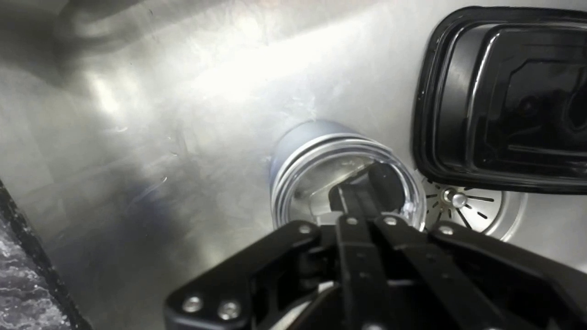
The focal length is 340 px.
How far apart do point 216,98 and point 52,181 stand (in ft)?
0.447

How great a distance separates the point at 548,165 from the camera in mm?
268

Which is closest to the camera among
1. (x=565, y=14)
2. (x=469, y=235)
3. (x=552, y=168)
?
(x=469, y=235)

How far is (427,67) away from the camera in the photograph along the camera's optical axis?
29.3 centimetres

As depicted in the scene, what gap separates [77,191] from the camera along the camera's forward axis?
227mm

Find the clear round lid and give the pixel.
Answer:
(312, 183)

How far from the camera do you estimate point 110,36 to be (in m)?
0.270

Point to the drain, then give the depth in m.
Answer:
(458, 201), 0.330 m

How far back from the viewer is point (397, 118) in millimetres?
306

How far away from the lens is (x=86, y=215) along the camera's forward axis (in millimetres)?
226

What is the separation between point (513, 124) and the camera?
0.257 metres

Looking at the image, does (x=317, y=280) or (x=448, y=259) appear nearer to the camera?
(x=448, y=259)

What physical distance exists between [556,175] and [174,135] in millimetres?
320

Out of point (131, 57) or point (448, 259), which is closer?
point (448, 259)

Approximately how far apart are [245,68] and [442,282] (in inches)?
9.61

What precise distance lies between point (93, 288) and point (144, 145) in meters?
0.131

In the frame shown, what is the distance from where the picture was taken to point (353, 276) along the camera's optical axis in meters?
0.089

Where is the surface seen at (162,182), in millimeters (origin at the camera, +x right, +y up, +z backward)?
(-118, -15, -305)

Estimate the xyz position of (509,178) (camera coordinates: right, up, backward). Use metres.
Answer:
(0.174, -0.010, -0.270)
